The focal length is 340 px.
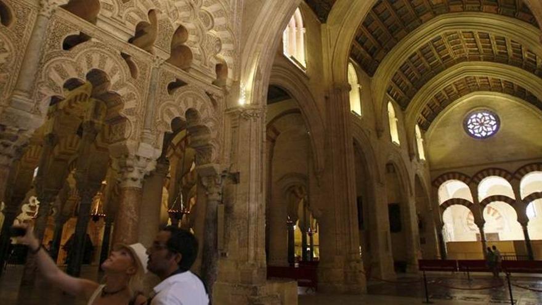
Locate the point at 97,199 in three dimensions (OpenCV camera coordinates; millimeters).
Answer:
(-7505, 2053, 14930)

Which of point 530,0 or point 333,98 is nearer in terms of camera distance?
point 530,0

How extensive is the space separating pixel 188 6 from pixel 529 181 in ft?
89.7

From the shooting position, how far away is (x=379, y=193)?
15641 millimetres

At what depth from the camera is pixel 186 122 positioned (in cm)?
652

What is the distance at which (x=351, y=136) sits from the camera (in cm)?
1227

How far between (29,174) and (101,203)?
6.81 m

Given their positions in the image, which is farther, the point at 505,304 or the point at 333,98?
the point at 333,98

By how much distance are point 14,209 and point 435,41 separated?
19008mm

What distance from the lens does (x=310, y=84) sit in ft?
39.1

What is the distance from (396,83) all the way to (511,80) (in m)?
6.10

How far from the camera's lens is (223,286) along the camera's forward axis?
623cm

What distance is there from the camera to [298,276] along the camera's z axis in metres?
10.5

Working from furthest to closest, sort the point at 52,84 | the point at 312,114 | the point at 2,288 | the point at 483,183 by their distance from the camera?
the point at 483,183
the point at 312,114
the point at 2,288
the point at 52,84

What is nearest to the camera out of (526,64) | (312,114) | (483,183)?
(312,114)

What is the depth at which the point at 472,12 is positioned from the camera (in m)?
15.3

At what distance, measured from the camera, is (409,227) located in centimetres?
1816

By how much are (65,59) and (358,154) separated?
12879 millimetres

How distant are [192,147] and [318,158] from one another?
5879mm

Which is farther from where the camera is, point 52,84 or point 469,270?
point 469,270

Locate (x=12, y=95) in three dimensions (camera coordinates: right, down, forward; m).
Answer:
(-3.01, -0.66, 4.02)

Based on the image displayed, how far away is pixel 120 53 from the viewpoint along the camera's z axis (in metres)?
5.33

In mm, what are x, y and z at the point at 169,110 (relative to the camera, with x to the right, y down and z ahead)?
(-1724, -708, 5832)
